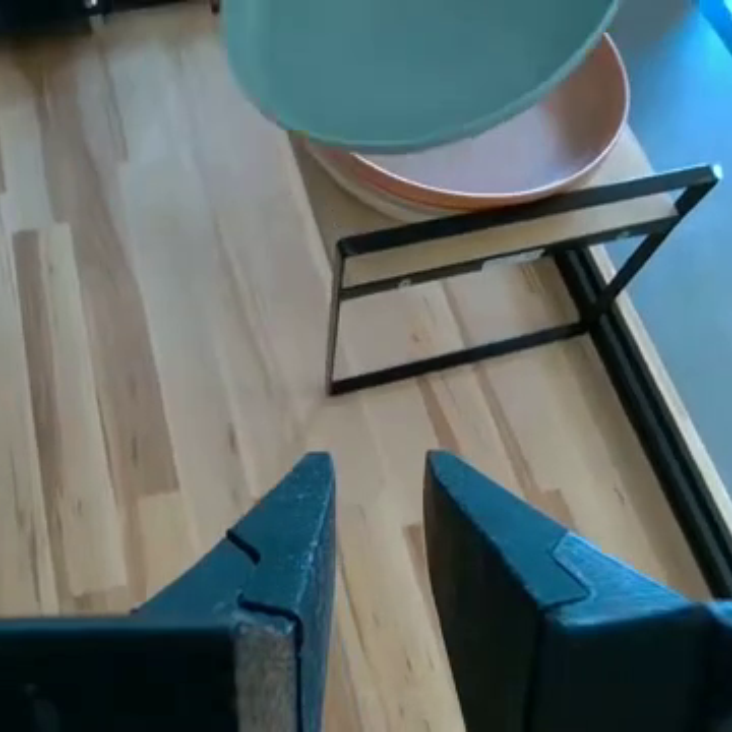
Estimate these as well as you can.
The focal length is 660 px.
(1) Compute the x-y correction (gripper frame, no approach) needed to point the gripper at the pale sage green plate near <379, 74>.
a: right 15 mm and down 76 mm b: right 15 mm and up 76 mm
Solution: b
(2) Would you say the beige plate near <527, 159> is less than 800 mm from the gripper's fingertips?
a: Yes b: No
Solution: a
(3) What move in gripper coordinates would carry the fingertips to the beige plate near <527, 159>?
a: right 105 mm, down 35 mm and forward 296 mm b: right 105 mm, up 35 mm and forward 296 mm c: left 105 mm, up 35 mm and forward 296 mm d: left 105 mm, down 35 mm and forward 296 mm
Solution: b
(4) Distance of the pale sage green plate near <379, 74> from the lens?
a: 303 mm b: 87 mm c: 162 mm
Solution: a
